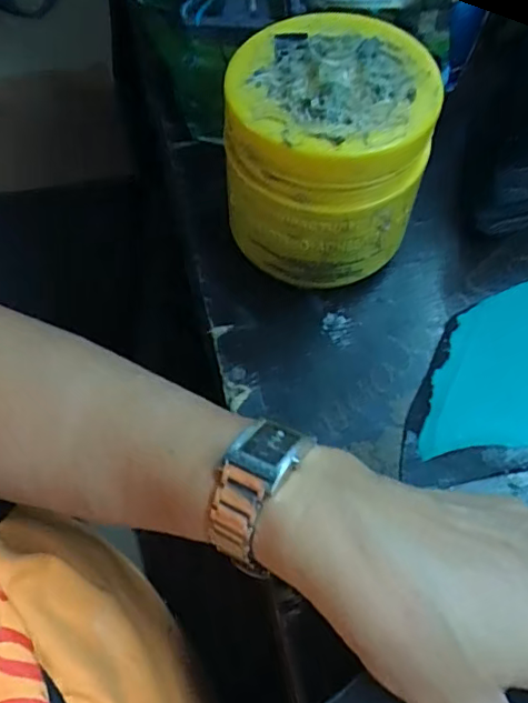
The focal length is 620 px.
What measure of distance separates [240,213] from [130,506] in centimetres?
14.4

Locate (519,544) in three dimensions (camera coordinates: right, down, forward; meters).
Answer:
(0.082, 0.062, 0.200)

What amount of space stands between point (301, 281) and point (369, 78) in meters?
0.099

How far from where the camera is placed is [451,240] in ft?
1.131

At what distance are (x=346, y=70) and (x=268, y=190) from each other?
5.7cm

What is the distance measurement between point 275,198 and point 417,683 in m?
0.192

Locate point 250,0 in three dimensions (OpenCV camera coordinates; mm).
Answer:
(-7, -176, 315)

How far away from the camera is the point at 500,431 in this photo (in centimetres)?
29.1

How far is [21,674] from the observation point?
200 millimetres

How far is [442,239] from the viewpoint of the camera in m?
0.345

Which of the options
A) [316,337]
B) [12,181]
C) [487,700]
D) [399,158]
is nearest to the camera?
[487,700]

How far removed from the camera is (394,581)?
0.605 ft

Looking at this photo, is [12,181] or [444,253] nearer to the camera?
[444,253]

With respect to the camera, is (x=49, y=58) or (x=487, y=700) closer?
(x=487, y=700)

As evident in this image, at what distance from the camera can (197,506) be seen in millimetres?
214

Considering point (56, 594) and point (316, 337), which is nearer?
point (56, 594)

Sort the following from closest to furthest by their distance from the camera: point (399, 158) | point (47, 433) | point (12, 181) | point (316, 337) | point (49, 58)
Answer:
point (47, 433) < point (399, 158) < point (316, 337) < point (49, 58) < point (12, 181)

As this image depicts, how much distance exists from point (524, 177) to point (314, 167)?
14.6cm

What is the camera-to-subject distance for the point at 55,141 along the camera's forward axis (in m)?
0.684

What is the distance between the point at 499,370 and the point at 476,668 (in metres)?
0.158

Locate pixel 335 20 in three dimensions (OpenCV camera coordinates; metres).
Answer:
(0.031, -0.144, 0.275)

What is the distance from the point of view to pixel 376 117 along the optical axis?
0.821 ft

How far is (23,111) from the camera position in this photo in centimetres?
61.5
